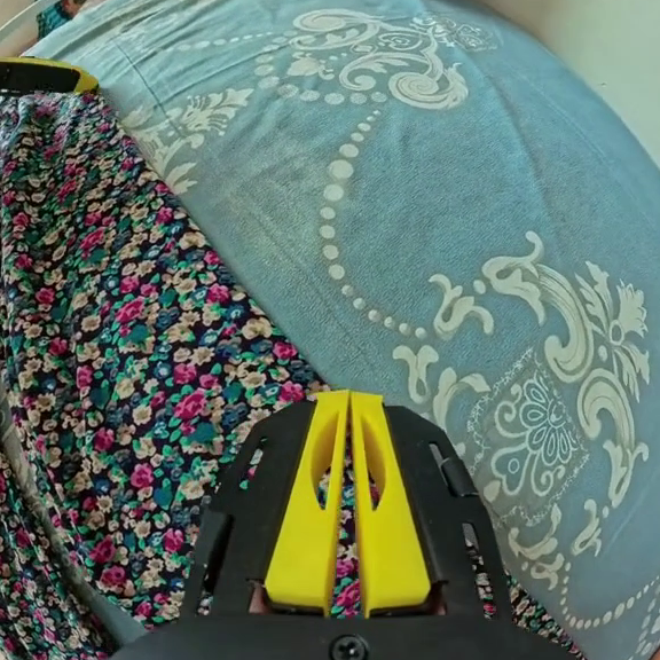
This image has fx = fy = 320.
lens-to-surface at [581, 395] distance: 24.4 centimetres
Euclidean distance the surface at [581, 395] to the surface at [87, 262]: 46.4 centimetres
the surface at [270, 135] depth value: 29.5 centimetres
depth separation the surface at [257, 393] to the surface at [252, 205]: 5.0 centimetres
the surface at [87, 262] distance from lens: 24.0 centimetres
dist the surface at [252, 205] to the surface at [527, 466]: 32.8 centimetres
